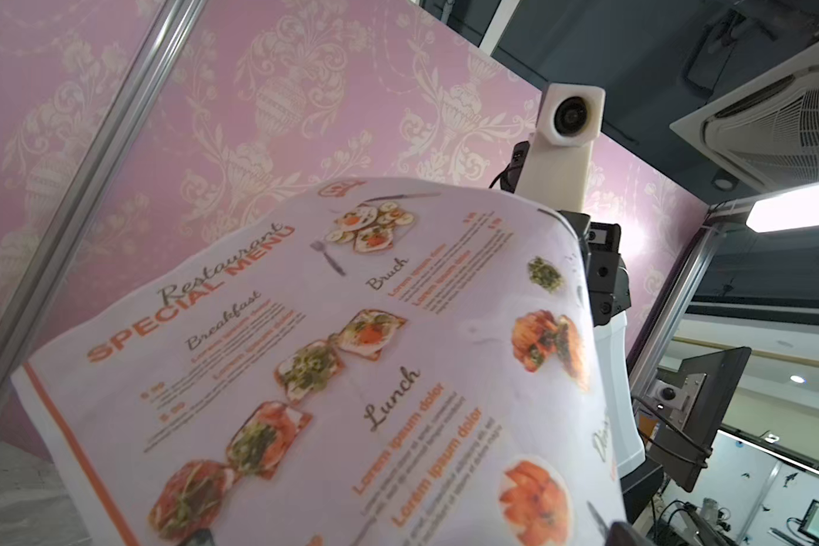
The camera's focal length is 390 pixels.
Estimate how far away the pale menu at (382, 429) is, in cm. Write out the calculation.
Physical size ≈ 19.2 cm
Edge pixels: (43, 437), (607, 424)
Apparent size = √((607 − 43)² + (437 − 424)²) = 564 px
Distance = focal length × physical size / apparent size = 390 × 19.2 / 564 = 13.3 cm
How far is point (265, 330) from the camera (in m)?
0.16
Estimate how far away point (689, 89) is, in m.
2.47
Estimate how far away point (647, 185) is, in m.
0.78
